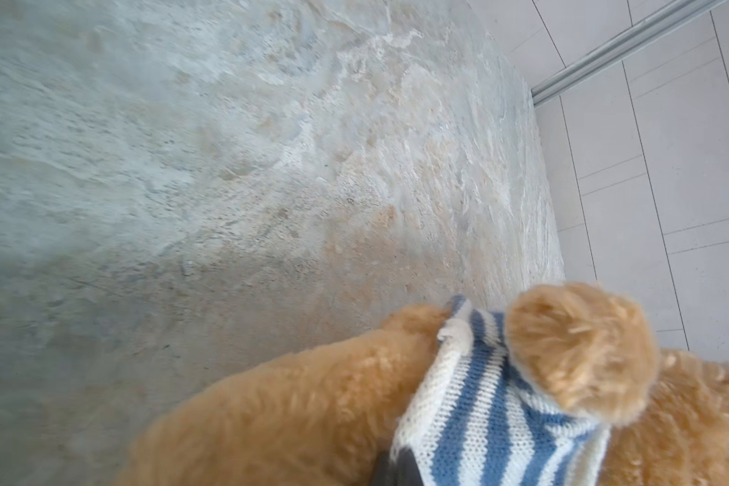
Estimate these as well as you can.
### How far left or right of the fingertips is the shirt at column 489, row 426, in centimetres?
Right by 3.1 centimetres.

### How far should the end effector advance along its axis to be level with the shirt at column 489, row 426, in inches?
0.3 inches.

